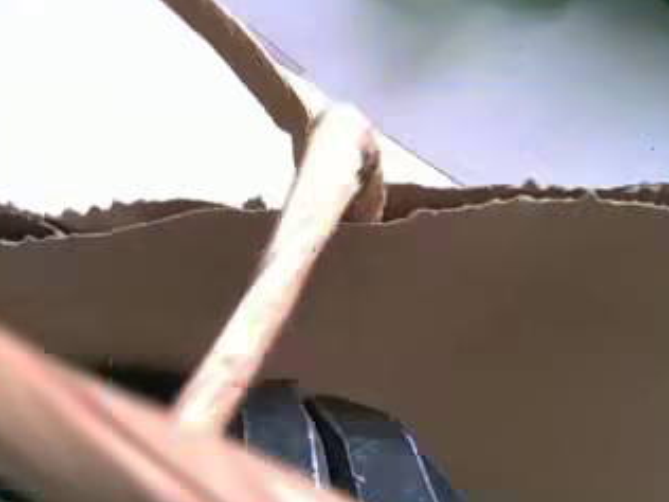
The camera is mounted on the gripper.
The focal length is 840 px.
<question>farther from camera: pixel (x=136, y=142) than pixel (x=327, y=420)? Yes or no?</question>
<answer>yes</answer>
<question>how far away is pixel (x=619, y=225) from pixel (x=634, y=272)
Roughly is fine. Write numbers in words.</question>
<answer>eight millimetres</answer>
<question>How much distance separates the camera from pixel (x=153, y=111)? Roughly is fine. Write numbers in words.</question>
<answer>two hundred seventy-nine millimetres</answer>
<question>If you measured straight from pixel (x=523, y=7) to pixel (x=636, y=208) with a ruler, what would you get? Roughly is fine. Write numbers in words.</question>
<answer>two hundred eighty millimetres</answer>
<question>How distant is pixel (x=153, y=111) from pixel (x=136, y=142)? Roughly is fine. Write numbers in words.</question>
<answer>seventeen millimetres</answer>
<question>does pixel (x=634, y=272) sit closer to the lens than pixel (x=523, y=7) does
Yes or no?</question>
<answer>yes</answer>
